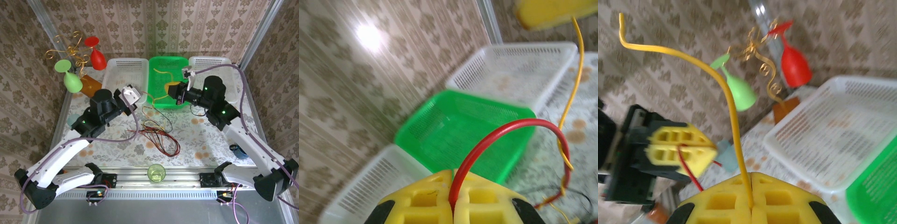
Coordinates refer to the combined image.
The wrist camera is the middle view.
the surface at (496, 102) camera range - 47.6 centimeters
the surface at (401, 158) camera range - 51.4 centimeters
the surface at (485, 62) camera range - 74.2 centimeters
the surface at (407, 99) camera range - 63.5 centimeters
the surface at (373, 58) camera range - 53.2 centimeters
